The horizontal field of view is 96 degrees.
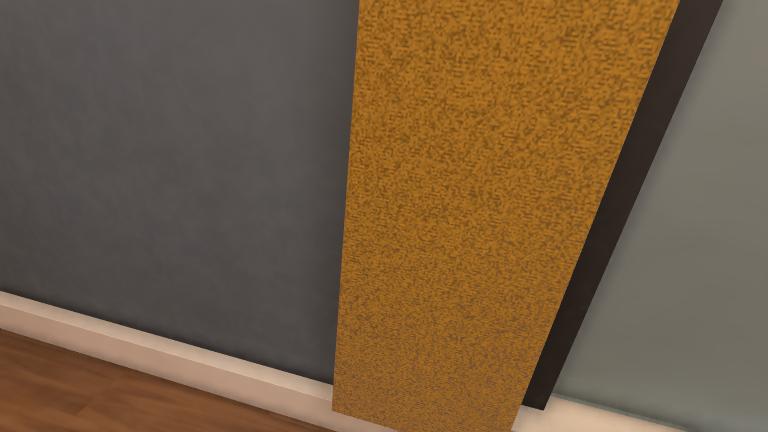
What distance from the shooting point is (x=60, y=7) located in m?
0.624

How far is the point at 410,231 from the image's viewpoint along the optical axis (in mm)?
491

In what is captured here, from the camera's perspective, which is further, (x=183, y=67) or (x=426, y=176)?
(x=183, y=67)

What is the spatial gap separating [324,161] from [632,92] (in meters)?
0.449

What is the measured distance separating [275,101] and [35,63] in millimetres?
512

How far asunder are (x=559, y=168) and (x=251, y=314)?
2.335ft

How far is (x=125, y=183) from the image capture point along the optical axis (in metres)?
0.745

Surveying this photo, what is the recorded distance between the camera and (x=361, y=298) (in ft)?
1.824

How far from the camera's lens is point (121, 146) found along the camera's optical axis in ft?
2.331

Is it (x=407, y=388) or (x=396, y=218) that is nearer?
(x=396, y=218)

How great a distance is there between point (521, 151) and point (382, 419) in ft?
1.783

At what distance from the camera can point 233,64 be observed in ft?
1.941

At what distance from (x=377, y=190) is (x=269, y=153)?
0.271 meters

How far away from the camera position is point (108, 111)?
685mm

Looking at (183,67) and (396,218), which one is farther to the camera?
(183,67)

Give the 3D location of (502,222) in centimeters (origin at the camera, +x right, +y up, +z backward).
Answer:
(15.5, -0.9, -45.6)

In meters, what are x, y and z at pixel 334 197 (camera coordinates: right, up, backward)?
(-0.092, 0.034, -0.645)

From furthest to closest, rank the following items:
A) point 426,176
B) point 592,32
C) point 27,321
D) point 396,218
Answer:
1. point 27,321
2. point 396,218
3. point 426,176
4. point 592,32

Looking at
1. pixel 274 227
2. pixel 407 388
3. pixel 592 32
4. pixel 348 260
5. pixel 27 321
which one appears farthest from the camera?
pixel 27 321

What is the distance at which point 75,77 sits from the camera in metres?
0.672

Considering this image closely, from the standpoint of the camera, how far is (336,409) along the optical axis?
67.2 centimetres

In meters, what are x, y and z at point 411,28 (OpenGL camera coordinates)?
(0.031, 0.212, -0.394)

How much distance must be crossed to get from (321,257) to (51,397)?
75.8 centimetres
